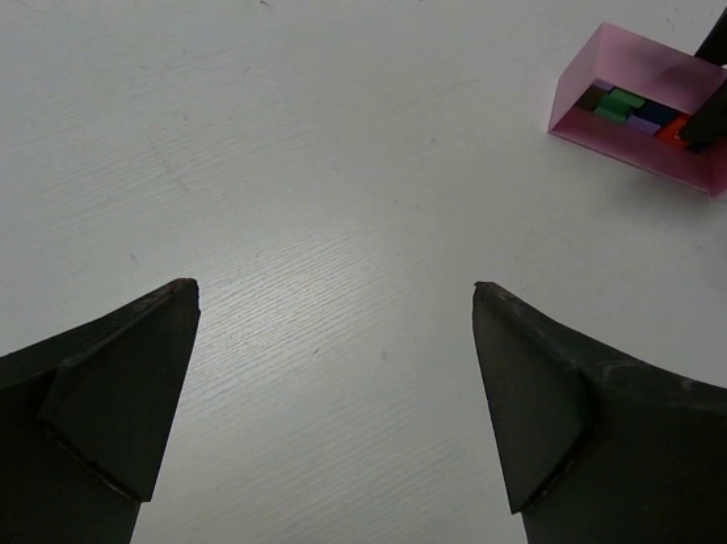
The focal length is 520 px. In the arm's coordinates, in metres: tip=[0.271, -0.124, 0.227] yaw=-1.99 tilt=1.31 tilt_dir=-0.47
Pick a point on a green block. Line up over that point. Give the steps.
Green block: pixel (613, 110)
Going straight down, the gripper lands at: (282, 389)
Error right in the picture ≈ 0.266 m
Error up in the picture ≈ 0.234 m
Picture right, in the arm's axes = (cos(yaw), sin(yaw)) = (cos(-1.99), sin(-1.99)) = (-0.407, -0.913)
Picture up, in the arm's axes = (-sin(yaw), cos(yaw)) = (0.913, -0.407)
Move = error right × picture right + error up × picture up = 0.266 × (-0.407, -0.913) + 0.234 × (0.913, -0.407) = (0.105, -0.338) m
New position = tip + move = (0.271, -0.124) + (0.105, -0.338) = (0.376, -0.462) m
Distance to move = √(0.105² + (-0.338)²) = 0.354 m
Lined up to begin with (within 0.02 m)? 0.354 ≥ 0.02, so no
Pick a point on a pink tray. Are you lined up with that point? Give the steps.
Pink tray: pixel (618, 58)
Going straight down, the gripper lands at: (282, 389)
Error right in the picture ≈ 0.249 m
Error up in the picture ≈ 0.257 m
Picture right, in the arm's axes = (cos(yaw), sin(yaw)) = (cos(-1.99), sin(-1.99)) = (-0.407, -0.913)
Picture up, in the arm's axes = (-sin(yaw), cos(yaw)) = (0.913, -0.407)
Move = error right × picture right + error up × picture up = 0.249 × (-0.407, -0.913) + 0.257 × (0.913, -0.407) = (0.133, -0.332) m
New position = tip + move = (0.271, -0.124) + (0.133, -0.332) = (0.404, -0.456) m
Distance to move = √(0.133² + (-0.332)²) = 0.358 m
Lined up (within 0.02 m)? 0.358 ≥ 0.02, so no
